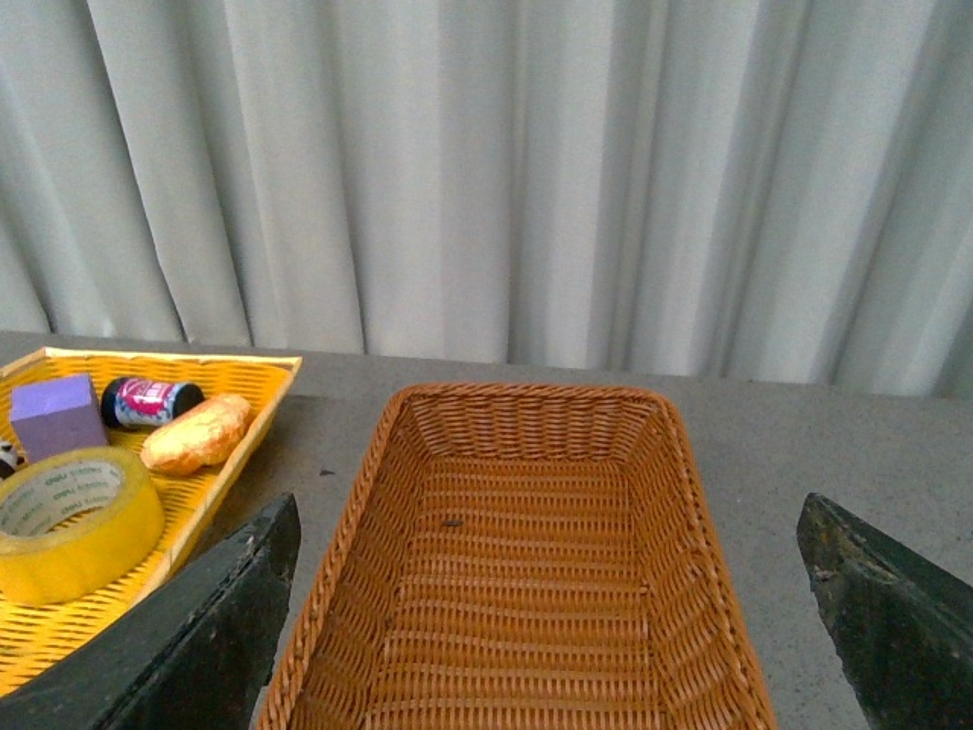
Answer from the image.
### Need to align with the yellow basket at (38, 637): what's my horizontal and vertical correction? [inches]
left: 11.9, down: 10.9

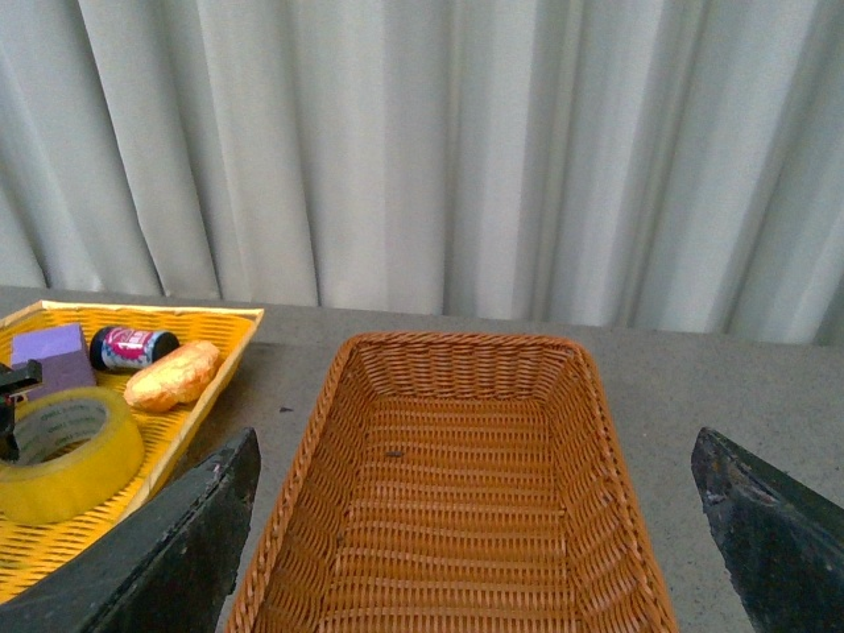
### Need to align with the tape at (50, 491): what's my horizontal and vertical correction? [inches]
left: 11.7, down: 9.6

